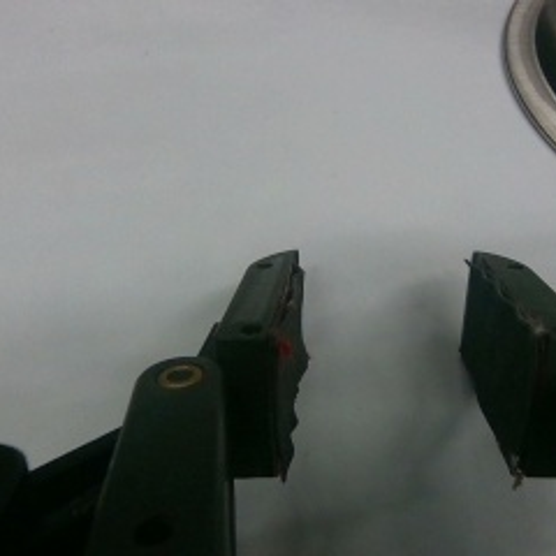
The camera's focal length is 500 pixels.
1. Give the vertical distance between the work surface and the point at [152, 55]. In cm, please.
0.0
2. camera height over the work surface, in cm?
10.4
